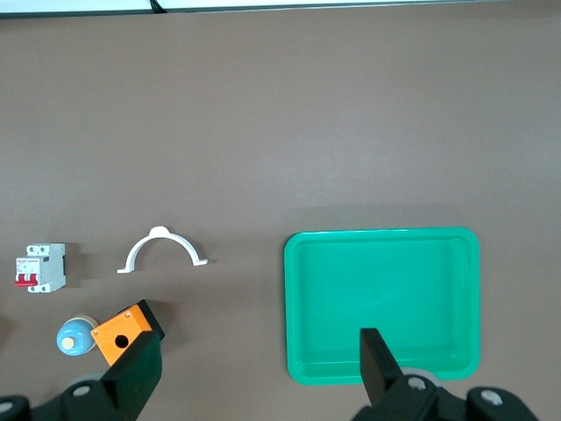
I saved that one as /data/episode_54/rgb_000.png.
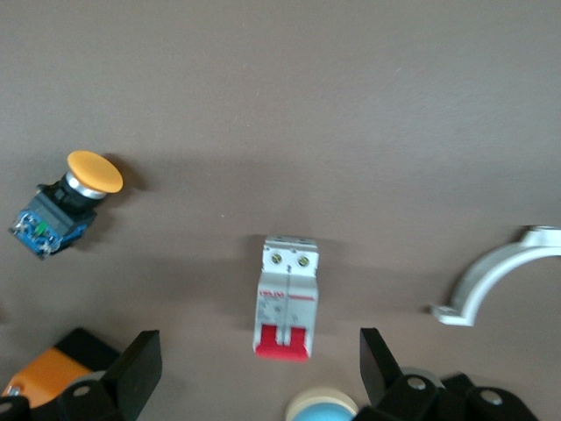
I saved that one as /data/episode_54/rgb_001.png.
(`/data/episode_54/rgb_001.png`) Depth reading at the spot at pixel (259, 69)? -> ~0.240 meters
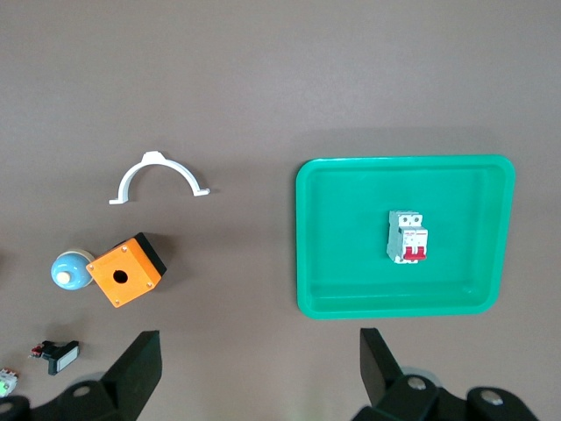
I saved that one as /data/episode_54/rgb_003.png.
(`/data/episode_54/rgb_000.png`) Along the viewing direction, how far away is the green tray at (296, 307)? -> ~0.581 meters
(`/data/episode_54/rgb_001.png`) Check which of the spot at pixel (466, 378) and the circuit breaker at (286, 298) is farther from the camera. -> The spot at pixel (466, 378)
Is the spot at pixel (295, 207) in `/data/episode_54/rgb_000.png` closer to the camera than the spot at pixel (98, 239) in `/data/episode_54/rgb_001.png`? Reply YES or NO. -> NO
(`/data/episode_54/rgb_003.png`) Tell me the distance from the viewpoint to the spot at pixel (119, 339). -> ~0.590 meters
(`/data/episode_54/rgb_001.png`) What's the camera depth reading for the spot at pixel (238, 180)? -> ~0.255 meters
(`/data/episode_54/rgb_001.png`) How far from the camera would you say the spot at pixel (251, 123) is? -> ~0.247 meters
